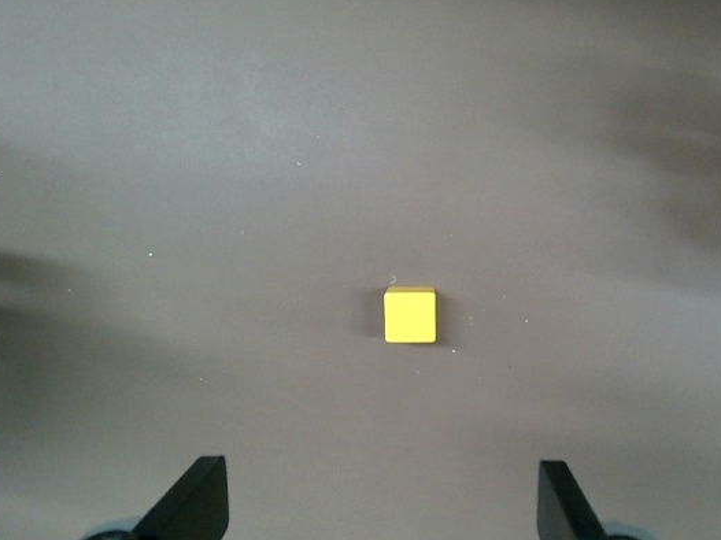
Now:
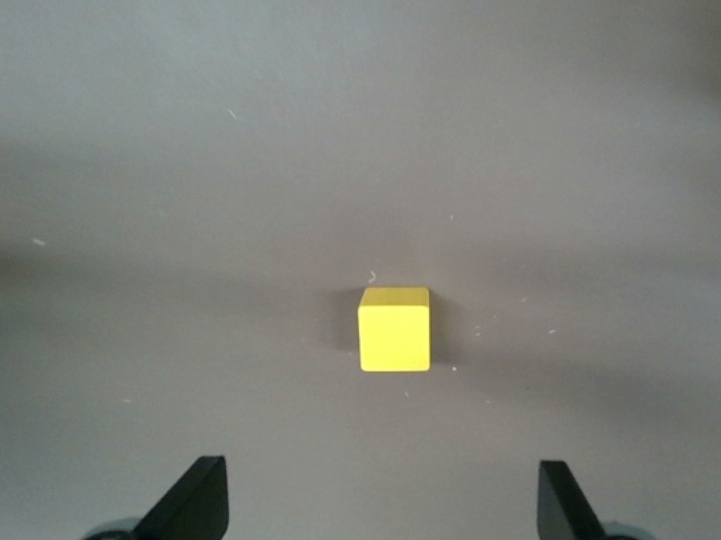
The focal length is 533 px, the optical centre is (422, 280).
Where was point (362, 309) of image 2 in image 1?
[387, 294]
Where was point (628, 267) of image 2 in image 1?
[580, 272]
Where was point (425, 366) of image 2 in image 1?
[432, 339]
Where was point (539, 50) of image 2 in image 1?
[510, 120]
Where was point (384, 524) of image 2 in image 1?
[397, 485]
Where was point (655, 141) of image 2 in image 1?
[593, 181]
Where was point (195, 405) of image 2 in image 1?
[252, 381]
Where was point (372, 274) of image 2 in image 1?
[393, 277]
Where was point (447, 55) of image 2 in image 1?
[447, 123]
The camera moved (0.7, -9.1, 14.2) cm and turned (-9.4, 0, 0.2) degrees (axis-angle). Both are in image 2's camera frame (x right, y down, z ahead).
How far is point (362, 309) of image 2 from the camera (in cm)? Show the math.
Same point in image 1: (387, 294)
Lens distortion: small
Corrected for the turn = (387, 294) rotated by (9.4, 0, -0.2) degrees = (387, 206)
Shift in y = 206 - 309 = -103 px
Pixels from centre = 206 - 280 = -74 px
Depth = (focal length * move down - pixels from centre * move ahead) / shift = (533 * (-9.1) - (-74) * 14.2) / (-103) = (-4850.3 - (-1050.8)) / (-103) = -3799.5 / (-103) = 36.9 cm
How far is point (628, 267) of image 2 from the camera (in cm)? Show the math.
Same point in image 1: (580, 272)
Lens distortion: small
Corrected for the turn = (580, 272) rotated by (9.4, 0, -0.2) degrees = (582, 183)
Shift in y = 183 - 267 = -84 px
Pixels from centre = 183 - 280 = -97 px
Depth = (focal length * move down - pixels from centre * move ahead) / shift = (533 * (-9.1) - (-97) * 14.2) / (-84) = (-4850.3 - (-1377.4)) / (-84) = -3472.9 / (-84) = 41.3 cm
